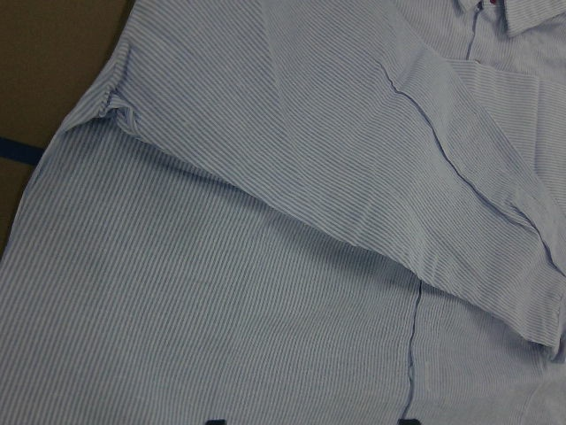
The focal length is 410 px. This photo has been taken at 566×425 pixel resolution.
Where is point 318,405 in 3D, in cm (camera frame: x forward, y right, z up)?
(27.1, 2.3, -12.5)

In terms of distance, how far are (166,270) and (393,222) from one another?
0.153m

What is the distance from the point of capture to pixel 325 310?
0.906 feet

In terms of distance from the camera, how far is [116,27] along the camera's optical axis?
235 millimetres

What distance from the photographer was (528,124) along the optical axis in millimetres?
371

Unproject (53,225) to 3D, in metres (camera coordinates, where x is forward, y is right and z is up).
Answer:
(0.216, -0.121, -0.005)

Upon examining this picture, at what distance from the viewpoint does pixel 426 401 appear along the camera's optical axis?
0.306m

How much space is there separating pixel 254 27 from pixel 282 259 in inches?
5.98

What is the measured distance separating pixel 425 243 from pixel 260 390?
0.512 feet

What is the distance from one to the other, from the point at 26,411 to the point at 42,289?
0.200ft

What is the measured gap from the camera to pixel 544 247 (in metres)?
0.362

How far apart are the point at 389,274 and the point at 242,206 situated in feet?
0.401

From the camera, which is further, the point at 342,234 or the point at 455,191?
the point at 455,191

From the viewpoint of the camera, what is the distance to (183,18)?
24.9 centimetres

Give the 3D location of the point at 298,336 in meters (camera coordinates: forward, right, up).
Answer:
(0.270, 0.010, -0.079)

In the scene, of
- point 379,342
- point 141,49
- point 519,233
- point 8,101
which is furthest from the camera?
point 519,233

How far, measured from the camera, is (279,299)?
264 mm

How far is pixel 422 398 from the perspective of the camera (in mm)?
304

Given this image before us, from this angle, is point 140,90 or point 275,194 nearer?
point 140,90

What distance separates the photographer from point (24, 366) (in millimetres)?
207

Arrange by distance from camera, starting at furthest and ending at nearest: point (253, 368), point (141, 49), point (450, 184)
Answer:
1. point (450, 184)
2. point (253, 368)
3. point (141, 49)

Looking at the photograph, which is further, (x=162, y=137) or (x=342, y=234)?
(x=342, y=234)

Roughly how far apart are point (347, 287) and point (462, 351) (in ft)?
0.398
